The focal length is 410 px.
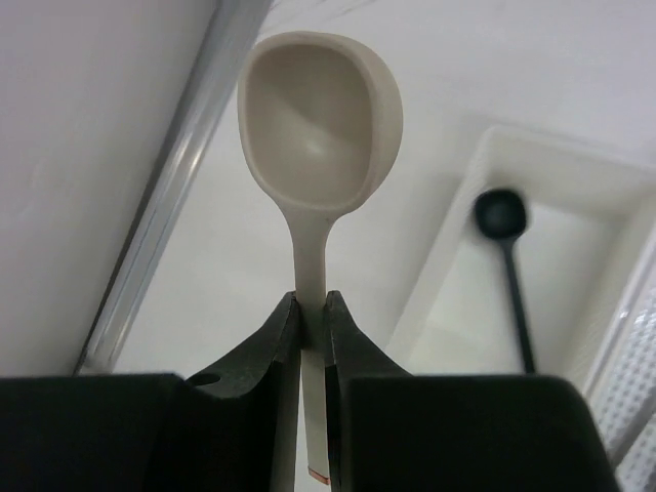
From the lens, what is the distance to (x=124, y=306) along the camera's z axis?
54.1 cm

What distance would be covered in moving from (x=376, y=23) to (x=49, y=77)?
0.388 metres

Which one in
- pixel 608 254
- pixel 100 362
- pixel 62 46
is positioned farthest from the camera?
pixel 100 362

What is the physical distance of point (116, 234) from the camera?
61.3 centimetres

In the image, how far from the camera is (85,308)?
60.5cm

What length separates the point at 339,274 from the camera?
42.0 cm

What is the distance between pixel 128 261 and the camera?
1.840 feet

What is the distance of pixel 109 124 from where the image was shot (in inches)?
21.70

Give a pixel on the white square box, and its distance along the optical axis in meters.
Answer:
[564,157], 0.282 meters

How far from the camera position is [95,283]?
0.608 m

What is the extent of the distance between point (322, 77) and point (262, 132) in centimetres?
2.3

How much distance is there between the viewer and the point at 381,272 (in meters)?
0.404

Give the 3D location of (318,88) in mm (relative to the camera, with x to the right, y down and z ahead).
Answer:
(-3, -44, 112)

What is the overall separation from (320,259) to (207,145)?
18.57 inches

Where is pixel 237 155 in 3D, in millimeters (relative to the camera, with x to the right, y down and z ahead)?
(-115, -116, 502)

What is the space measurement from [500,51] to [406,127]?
0.386 feet

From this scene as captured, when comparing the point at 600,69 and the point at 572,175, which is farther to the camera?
the point at 600,69

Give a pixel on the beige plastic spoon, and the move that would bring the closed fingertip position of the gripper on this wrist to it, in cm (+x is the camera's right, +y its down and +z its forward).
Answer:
(318, 123), offset (0.2, -5.6, -3.2)

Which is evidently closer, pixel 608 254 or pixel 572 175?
pixel 572 175
